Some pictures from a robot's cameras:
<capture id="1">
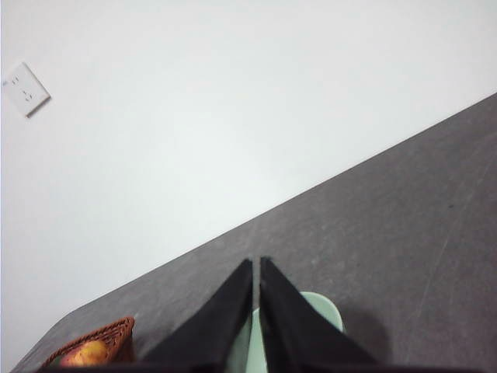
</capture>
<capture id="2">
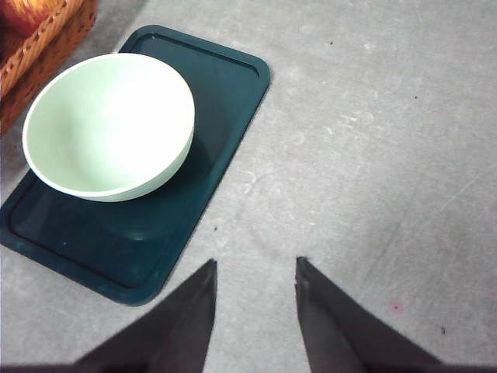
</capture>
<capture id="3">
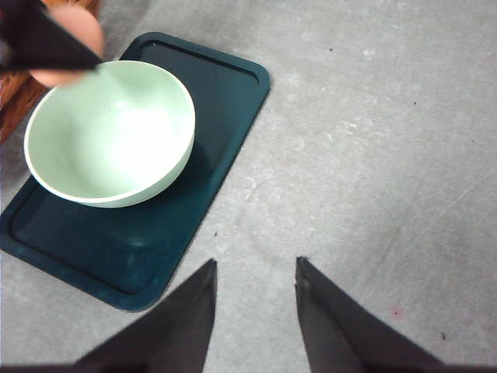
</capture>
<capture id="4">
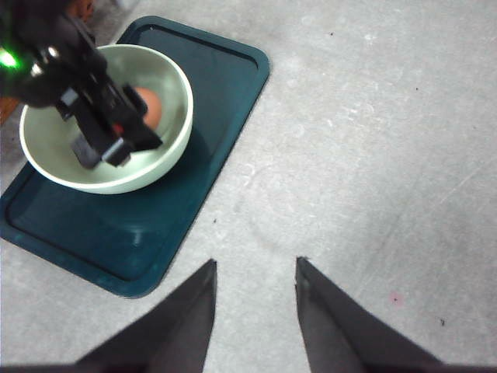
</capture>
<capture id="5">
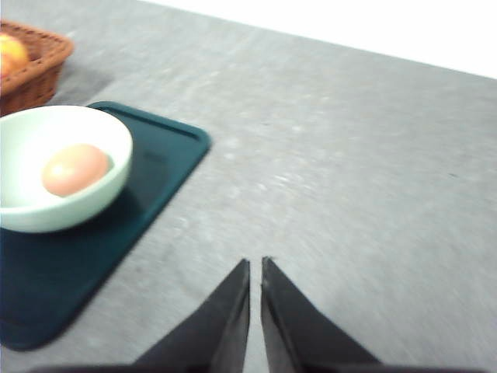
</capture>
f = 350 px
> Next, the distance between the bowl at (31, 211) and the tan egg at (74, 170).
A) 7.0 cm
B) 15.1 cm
A
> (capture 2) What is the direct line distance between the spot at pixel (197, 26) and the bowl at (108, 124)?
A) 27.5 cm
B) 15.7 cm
B
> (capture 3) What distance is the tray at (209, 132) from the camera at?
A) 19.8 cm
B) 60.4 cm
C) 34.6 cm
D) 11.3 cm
C
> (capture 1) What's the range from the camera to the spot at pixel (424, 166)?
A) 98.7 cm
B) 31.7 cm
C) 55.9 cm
C
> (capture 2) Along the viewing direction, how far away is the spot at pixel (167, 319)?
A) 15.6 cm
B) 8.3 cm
B
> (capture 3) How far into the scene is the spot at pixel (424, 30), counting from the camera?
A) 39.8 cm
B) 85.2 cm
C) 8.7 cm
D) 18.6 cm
A
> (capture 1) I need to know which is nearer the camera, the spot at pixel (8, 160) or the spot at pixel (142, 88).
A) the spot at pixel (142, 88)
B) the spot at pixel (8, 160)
A
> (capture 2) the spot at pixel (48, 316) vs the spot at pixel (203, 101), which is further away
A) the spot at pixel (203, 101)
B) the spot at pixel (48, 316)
A
